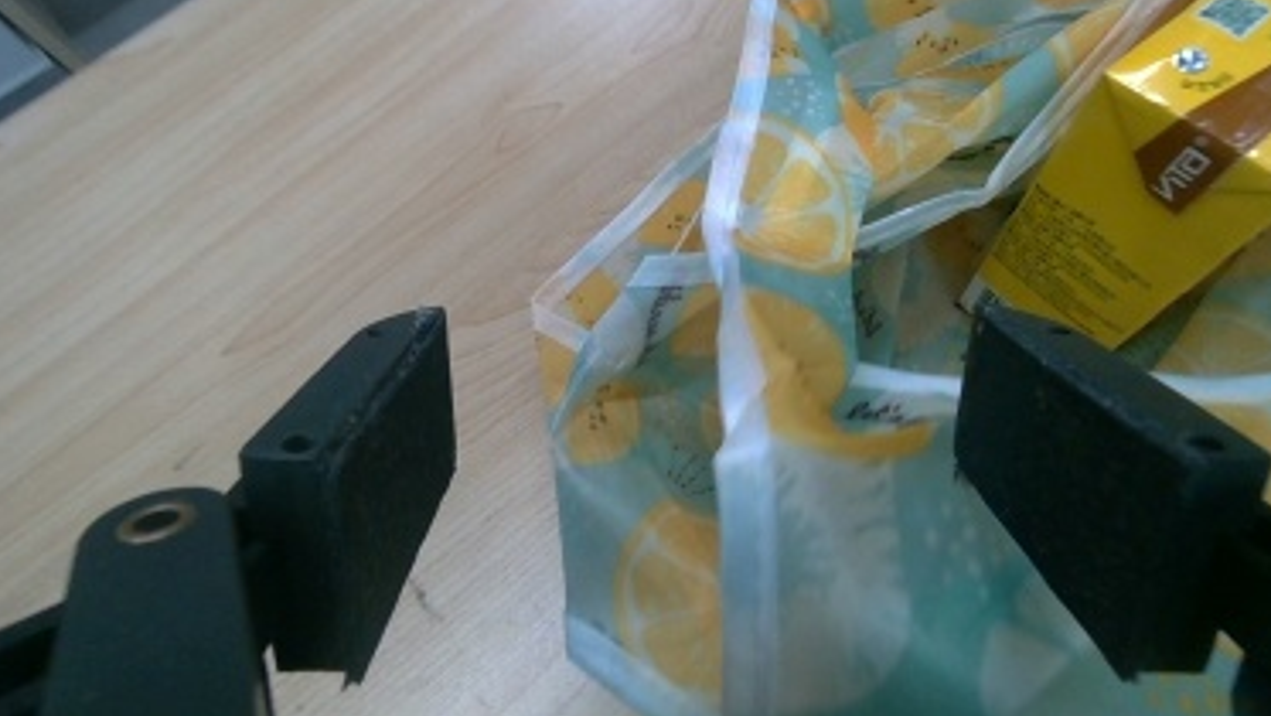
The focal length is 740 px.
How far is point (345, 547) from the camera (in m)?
0.068
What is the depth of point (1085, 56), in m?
0.156
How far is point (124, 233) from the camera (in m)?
0.297
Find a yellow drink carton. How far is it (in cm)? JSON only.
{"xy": [1207, 138], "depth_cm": 13.4}
